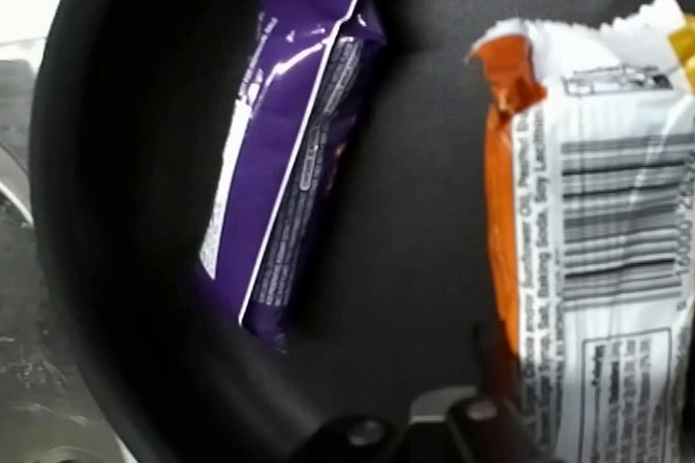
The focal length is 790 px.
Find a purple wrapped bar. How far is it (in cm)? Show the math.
Pixel: (294, 134)
Edges: (234, 111), (345, 148)
Apparent size = √((345 - 234)² + (148 - 111)²) = 117 px
Physical size ≈ 3.8 cm
Distance = focal length · physical size / apparent size = 790 · 3.8 / 117 = 25.7 cm
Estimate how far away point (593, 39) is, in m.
0.14
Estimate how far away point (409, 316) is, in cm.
29.9
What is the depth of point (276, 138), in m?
0.26
